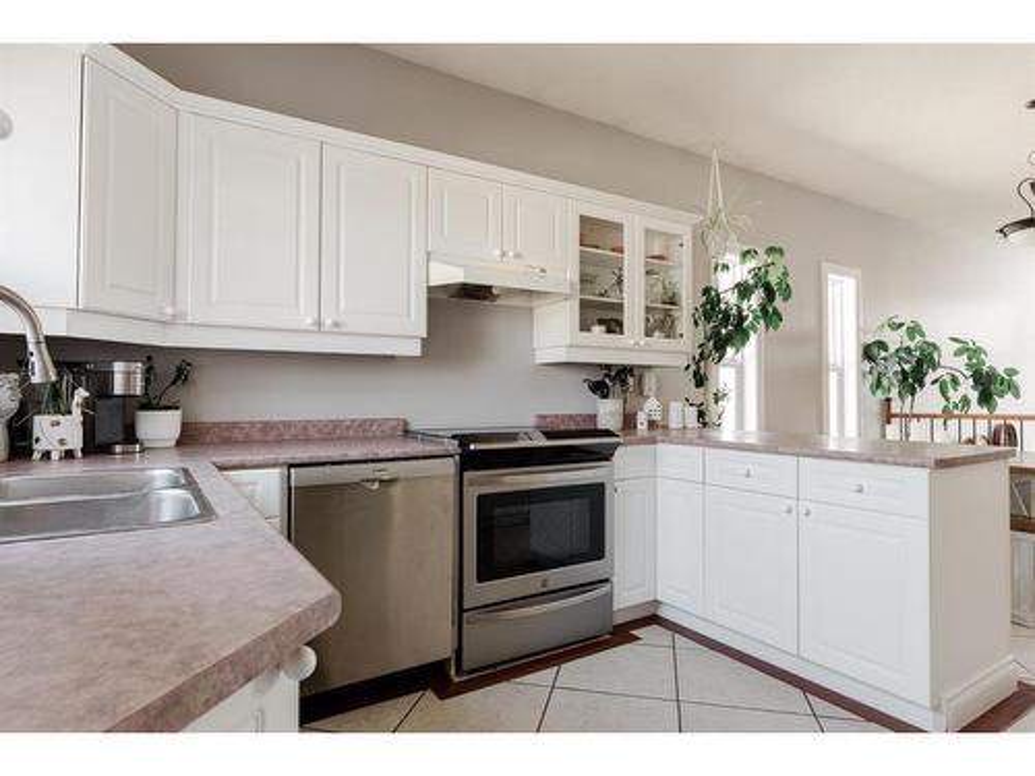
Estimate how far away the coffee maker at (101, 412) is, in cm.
209.8
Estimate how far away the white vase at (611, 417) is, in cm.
341.4
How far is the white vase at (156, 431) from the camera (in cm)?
221.1
